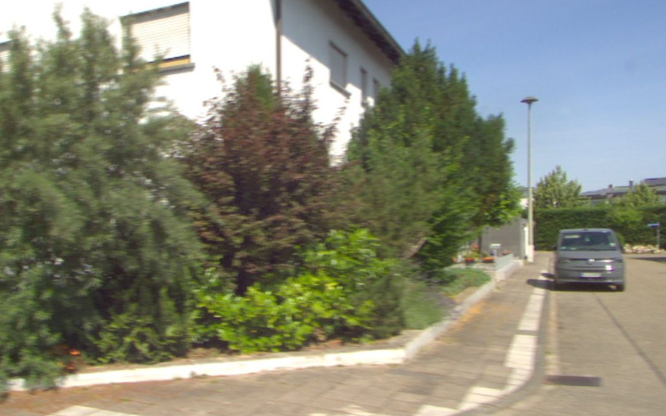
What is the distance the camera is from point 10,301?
5.33 metres

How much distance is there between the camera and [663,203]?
72614mm

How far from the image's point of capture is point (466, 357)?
7.95 m

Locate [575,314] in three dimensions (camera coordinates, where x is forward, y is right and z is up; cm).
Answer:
(1347, 505, -219)

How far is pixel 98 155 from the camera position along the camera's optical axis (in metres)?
5.32

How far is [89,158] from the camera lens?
5289 mm

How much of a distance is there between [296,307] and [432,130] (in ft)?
17.7

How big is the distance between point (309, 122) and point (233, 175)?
4.69 ft

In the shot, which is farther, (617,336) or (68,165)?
(617,336)

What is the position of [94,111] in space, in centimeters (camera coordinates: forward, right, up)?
(564, -231, 91)

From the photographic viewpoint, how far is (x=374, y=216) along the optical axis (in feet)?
27.4

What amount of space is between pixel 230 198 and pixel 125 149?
176cm

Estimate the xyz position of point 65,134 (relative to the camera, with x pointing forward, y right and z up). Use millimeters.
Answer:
(4930, -2292, 614)

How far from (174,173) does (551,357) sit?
5.79 metres

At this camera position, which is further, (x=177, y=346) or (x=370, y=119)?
(x=370, y=119)

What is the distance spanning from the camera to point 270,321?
23.0 ft

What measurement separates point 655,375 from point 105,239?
6.21m

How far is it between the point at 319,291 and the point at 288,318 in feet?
2.31

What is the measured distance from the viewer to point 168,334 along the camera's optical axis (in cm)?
624

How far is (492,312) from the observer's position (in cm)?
1309

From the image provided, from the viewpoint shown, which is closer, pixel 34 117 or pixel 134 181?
pixel 34 117

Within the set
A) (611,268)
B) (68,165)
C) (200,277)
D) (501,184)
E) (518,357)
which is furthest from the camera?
(611,268)

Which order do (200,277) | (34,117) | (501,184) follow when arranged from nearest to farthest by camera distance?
(34,117) → (200,277) → (501,184)
